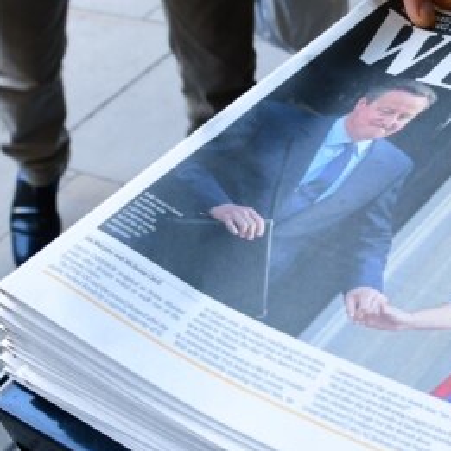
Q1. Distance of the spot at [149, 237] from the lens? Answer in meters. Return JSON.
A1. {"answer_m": 1.785}

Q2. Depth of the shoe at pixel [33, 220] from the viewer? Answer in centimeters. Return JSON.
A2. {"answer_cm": 313.1}

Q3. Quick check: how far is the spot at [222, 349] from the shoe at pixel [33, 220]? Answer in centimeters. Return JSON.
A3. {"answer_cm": 150.3}

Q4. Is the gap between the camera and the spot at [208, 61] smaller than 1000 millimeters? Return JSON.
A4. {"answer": false}

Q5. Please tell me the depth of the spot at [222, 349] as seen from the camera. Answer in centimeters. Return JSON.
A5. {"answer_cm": 170.5}

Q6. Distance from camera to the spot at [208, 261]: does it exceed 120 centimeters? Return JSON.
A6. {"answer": true}

